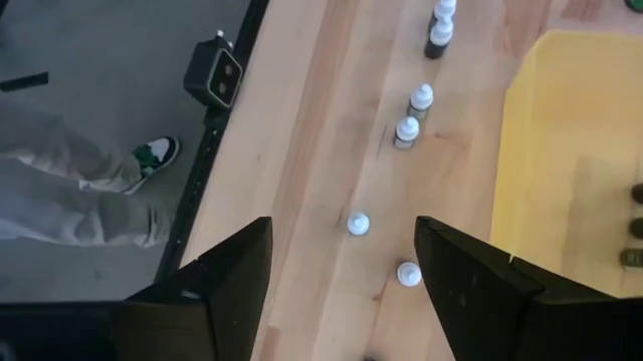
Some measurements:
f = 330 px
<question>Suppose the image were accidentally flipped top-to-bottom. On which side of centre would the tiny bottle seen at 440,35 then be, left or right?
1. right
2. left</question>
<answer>1.</answer>
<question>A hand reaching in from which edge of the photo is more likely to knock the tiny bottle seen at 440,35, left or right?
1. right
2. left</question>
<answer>1.</answer>
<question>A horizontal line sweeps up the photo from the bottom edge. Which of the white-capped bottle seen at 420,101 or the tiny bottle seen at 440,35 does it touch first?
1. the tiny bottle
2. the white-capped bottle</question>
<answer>2.</answer>
